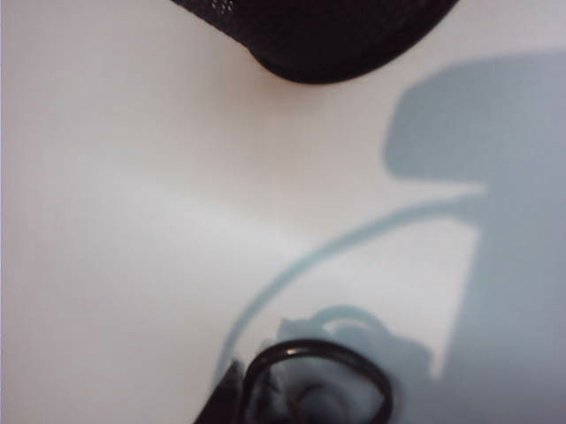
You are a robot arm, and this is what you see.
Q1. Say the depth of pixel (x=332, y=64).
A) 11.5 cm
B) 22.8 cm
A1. A

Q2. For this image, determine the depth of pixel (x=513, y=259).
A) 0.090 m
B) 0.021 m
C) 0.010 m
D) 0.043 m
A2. A

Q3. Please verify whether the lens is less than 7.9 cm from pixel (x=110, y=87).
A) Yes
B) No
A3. B

